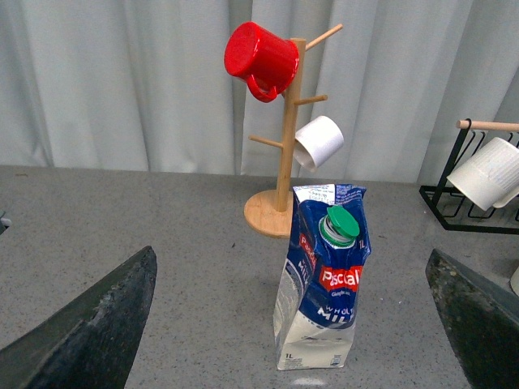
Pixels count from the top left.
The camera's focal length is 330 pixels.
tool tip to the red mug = 329 millimetres.
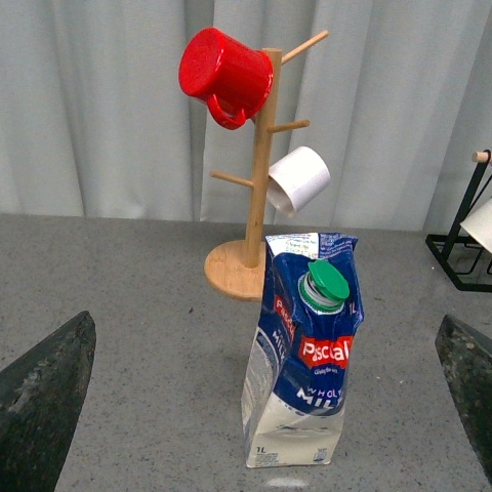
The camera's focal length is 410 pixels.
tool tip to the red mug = 329 millimetres.
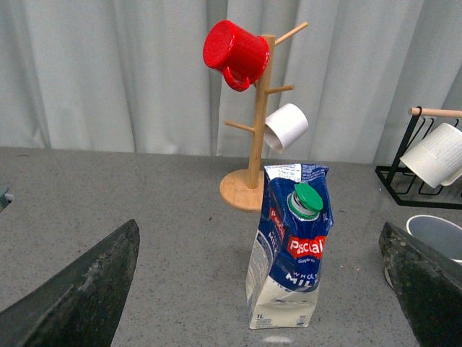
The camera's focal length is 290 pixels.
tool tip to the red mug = 334 millimetres.
